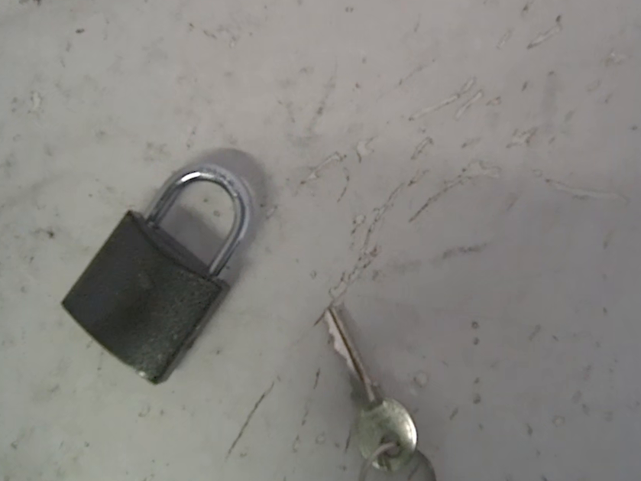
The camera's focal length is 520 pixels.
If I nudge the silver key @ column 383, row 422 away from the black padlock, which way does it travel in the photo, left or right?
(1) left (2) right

2

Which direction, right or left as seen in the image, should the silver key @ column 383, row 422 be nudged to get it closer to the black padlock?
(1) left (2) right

1

